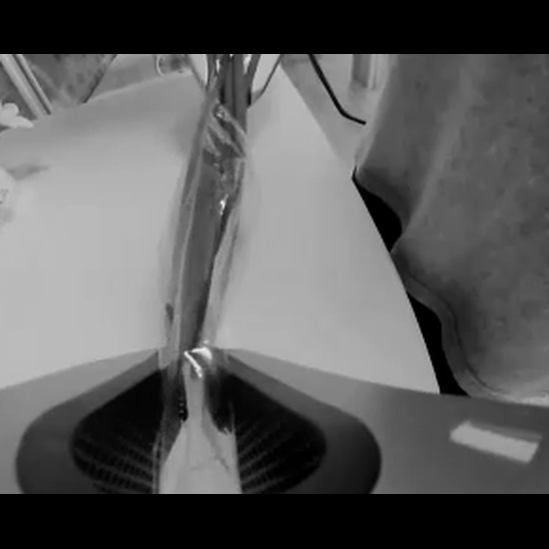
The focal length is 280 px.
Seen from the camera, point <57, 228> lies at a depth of 24.2 centimetres.
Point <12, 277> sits 21.2 centimetres from the camera.
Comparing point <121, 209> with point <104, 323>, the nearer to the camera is point <104, 323>.
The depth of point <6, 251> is 22.6 centimetres.
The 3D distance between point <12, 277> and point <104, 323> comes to 13.3 centimetres.
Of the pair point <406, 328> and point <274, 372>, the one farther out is point <406, 328>.
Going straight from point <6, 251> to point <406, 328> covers 38.7 centimetres.
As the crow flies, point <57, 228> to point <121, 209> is 7.9 centimetres.
